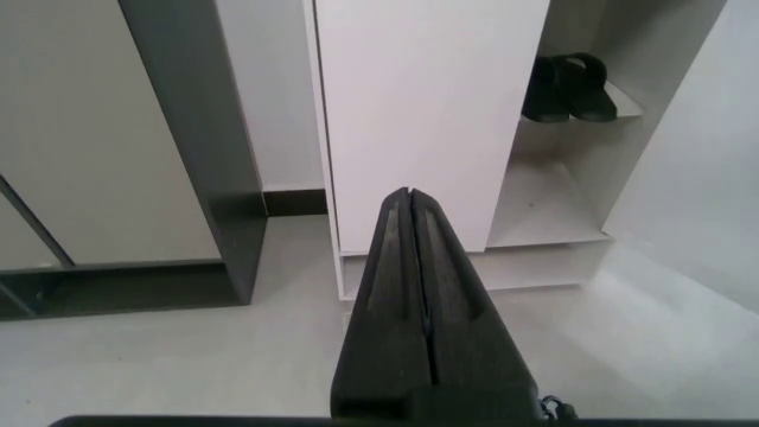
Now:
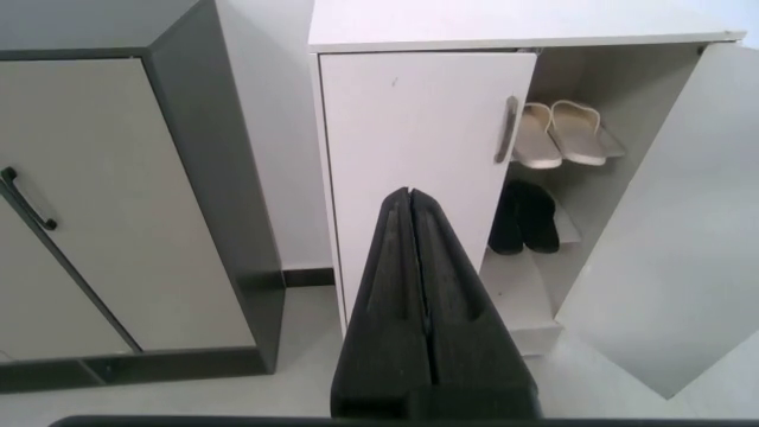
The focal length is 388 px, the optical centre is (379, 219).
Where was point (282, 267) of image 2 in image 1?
[263, 188]
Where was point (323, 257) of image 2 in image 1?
[313, 178]
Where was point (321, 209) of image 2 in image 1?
[309, 104]
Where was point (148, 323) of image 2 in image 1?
[77, 219]
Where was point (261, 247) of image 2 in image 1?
[232, 143]
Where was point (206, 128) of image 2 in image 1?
out of view
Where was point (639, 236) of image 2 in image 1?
[742, 73]
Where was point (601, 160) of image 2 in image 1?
out of view
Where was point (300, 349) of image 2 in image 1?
[283, 280]
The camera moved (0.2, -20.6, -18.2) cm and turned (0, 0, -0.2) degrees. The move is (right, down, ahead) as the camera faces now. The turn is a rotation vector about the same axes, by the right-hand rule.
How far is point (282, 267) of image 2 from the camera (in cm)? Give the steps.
Same point in image 1: (263, 188)
Lens distortion: small
Without the rotation = (263, 188) rotated by (0, 0, 0.2) degrees = (263, 188)
Parallax in y = 188 - 267 = -79 px
Pixels from centre = 188 - 219 = -31 px
Depth = (focal length * move down - pixels from centre * move ahead) / parallax = (388 * (-20.6) - (-31) * (-18.2)) / (-79) = (-7992.8 - 564.2) / (-79) = -8557 / (-79) = 108.3 cm
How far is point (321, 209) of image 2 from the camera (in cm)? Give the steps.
Same point in image 1: (309, 104)
Lens distortion: small
Without the rotation = (309, 104) rotated by (0, 0, 0.2) degrees = (309, 104)
Parallax in y = 104 - 209 = -105 px
Pixels from centre = 104 - 219 = -115 px
Depth = (focal length * move down - pixels from centre * move ahead) / parallax = (388 * (-20.6) - (-115) * (-18.2)) / (-105) = (-7992.8 - 2093) / (-105) = -10085.8 / (-105) = 96.1 cm
